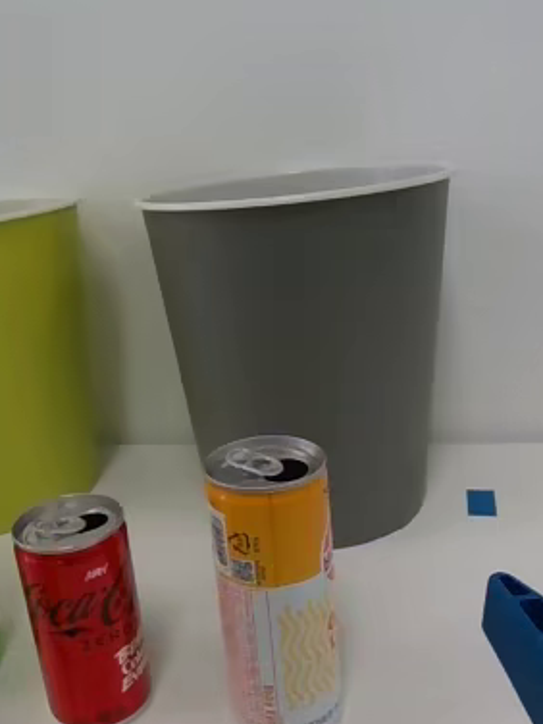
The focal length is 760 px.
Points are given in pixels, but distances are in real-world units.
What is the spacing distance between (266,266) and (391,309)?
8.1cm

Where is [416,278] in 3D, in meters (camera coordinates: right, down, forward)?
(0.086, -0.050, 0.459)

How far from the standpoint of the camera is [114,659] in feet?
1.11

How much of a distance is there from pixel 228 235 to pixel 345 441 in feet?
0.49

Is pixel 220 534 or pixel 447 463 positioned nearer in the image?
pixel 220 534

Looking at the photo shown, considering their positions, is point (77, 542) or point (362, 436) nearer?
point (77, 542)

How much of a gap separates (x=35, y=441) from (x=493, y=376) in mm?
367

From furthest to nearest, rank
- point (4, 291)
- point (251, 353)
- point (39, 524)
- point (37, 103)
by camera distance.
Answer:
point (37, 103) → point (4, 291) → point (251, 353) → point (39, 524)

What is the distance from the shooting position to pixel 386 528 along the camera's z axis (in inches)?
20.00

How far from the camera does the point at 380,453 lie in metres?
0.49

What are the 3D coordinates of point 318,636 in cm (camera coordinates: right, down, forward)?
(2.0, 11.9, 32.6)

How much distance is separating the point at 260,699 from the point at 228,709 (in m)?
0.04

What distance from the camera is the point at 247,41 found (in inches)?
22.45

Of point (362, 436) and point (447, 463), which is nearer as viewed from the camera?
point (362, 436)

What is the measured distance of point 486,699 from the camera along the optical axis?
0.36 m

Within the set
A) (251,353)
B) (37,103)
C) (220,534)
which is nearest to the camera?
(220,534)

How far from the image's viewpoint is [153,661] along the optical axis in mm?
400

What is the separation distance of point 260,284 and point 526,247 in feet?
0.86

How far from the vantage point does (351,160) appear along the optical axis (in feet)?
1.94

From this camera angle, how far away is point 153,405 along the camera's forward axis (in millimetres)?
678

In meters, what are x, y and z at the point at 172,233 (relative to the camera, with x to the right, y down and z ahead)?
(-0.059, -0.075, 0.443)

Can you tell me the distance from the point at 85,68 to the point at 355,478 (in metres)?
0.38

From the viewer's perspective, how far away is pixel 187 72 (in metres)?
0.58
